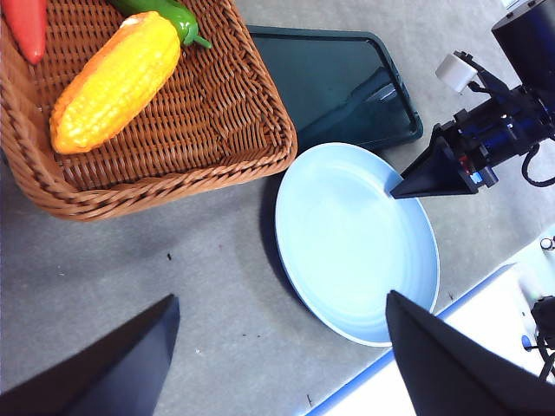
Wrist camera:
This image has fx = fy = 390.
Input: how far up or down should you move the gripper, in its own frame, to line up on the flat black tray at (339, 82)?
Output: Up: 1.8 in.
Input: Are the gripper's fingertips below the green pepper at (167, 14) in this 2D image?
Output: Yes.
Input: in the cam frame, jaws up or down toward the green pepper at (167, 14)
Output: Up.
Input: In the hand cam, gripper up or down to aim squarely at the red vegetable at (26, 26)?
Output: Up.
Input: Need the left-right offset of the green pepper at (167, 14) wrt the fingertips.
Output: Left: 3.7 in.
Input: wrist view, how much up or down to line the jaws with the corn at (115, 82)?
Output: Up: 2.3 in.
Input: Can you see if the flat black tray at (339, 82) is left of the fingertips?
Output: No.
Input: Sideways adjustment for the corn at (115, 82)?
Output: Left: 4.5 in.
